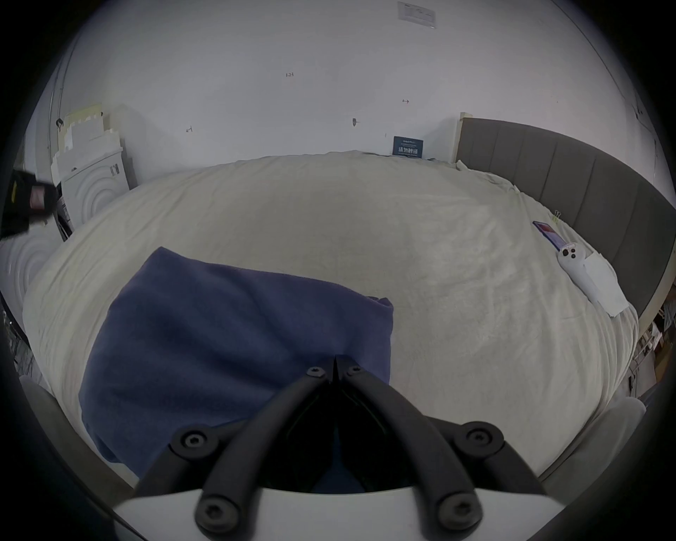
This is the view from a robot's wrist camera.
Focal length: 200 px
(1) Find the distance between the spot at [221, 261] and the camera. Report lengths in centimeters. Digits only.
Solution: 21.1
(2) Nearer to camera: the spot at [495, 207], or the spot at [308, 173]?
Solution: spot at [495, 207]
(3) Pick the farther one: the spot at [401, 124] or the spot at [362, 261].
Solution: spot at [401, 124]
(4) Which is the far one, the spot at [383, 168] or the spot at [258, 162]?
Solution: spot at [258, 162]
(5) Not the pixel distance, the real one: how far is the spot at [383, 168] from the spot at [495, 207] in centimeters? Digits only.
Solution: 34.3
(6) Using depth, how far is the spot at [308, 173] from the spot at [362, 261] in centimeters? Digits only.
Solution: 38.4
